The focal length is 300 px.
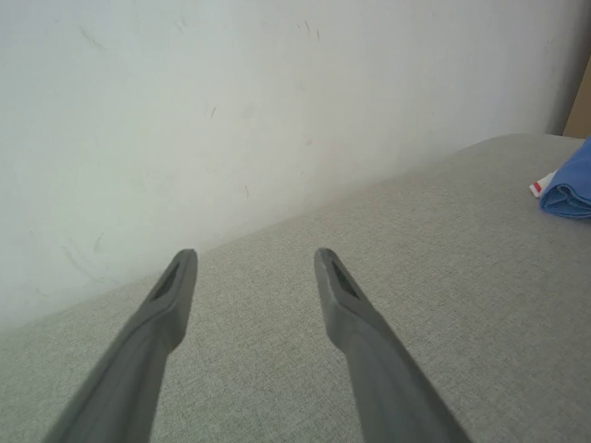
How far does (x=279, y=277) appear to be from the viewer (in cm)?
28.4

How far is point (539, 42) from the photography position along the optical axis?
0.750m

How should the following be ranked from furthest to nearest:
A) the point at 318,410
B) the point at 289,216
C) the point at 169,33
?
the point at 289,216
the point at 169,33
the point at 318,410

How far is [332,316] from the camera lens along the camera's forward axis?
3.34 inches

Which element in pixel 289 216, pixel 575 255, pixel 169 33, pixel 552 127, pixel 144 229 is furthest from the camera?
pixel 552 127

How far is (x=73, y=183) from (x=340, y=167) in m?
0.424

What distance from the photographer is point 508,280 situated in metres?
0.249

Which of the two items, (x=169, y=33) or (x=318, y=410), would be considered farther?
(x=169, y=33)

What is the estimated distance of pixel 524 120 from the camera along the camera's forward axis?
0.857 metres

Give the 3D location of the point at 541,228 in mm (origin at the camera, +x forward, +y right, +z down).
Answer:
(307, 236, 7)

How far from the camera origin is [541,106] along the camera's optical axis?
0.880m

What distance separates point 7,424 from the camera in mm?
184

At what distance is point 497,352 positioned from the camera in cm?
19.7

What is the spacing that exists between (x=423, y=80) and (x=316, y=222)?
1.367 feet

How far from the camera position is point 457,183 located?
1.370ft

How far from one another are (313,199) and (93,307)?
1.276 ft

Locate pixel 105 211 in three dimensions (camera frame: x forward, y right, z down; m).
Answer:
(0.380, -0.252, -0.013)

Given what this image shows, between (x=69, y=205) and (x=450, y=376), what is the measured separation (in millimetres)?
424

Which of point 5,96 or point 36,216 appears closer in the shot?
point 5,96

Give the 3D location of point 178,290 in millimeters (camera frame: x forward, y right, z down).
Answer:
(79, -31, 19)

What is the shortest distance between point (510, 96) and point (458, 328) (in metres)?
0.800

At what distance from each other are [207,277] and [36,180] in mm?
240

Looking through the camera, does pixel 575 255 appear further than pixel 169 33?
No
